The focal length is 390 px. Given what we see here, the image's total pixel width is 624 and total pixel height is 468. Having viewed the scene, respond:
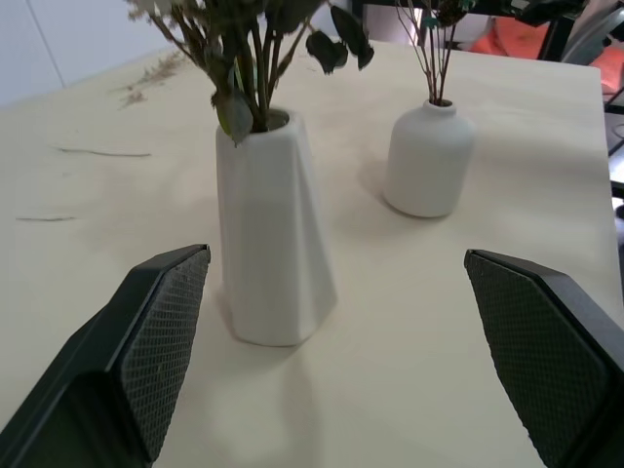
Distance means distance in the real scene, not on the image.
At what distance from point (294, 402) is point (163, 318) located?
0.181m

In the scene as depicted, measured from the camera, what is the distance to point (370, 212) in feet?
1.242

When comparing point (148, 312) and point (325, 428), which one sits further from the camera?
point (325, 428)

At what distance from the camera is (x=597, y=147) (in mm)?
487

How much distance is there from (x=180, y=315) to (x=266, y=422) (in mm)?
167

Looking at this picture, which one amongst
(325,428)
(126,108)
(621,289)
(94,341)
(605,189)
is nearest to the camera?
(94,341)

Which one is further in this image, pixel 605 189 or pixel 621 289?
pixel 605 189

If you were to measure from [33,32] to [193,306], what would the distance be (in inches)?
26.33

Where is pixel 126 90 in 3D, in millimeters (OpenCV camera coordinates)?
(-317, -249, 650)

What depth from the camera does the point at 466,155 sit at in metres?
0.335

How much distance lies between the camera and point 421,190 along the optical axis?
1.147 ft

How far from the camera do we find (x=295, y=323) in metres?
0.244

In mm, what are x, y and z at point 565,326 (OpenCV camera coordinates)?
(43, 15, 65)

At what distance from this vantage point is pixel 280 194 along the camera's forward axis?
0.647 ft

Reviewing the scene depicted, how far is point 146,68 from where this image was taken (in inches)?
27.69

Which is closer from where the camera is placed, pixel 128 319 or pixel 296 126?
pixel 128 319

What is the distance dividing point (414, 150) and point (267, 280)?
0.618 feet

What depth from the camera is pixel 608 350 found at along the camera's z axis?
0.192ft

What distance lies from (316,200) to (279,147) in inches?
1.72

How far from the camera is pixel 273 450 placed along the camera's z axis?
208mm

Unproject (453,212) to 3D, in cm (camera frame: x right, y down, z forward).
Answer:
(13.9, -2.3, 37.6)

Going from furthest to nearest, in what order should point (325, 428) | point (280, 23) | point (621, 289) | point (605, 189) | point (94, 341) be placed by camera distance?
1. point (605, 189)
2. point (621, 289)
3. point (325, 428)
4. point (280, 23)
5. point (94, 341)

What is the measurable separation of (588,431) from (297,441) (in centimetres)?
18.1
